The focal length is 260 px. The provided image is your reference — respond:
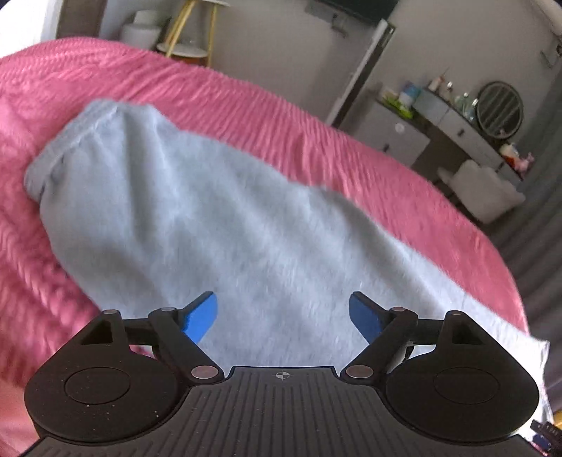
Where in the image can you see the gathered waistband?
(60,151)

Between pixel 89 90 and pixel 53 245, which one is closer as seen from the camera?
pixel 53 245

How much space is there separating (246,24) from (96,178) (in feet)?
8.44

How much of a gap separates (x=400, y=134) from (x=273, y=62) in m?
1.34

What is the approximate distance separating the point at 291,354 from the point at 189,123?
14.60 inches

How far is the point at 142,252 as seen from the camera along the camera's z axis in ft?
0.61

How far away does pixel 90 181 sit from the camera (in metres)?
0.18

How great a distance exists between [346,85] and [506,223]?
5.723 feet

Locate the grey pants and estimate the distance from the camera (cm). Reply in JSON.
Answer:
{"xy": [218, 225], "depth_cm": 23.7}

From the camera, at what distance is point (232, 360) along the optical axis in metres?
0.19

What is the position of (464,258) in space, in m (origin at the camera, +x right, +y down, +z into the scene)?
(0.462, 0.051, 0.548)

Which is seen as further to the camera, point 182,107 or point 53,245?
point 182,107

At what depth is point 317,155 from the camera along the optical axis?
45.3cm

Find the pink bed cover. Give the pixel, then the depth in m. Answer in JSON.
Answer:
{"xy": [316, 148], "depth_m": 0.468}

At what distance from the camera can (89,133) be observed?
0.690 feet

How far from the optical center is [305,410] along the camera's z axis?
1.95 inches

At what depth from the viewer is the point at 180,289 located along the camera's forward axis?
0.19m

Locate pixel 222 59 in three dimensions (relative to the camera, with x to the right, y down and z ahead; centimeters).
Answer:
(-57.1, -174.6, 212.3)

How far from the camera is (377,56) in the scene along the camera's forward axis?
153.1 centimetres

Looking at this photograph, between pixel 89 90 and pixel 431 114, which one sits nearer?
pixel 89 90
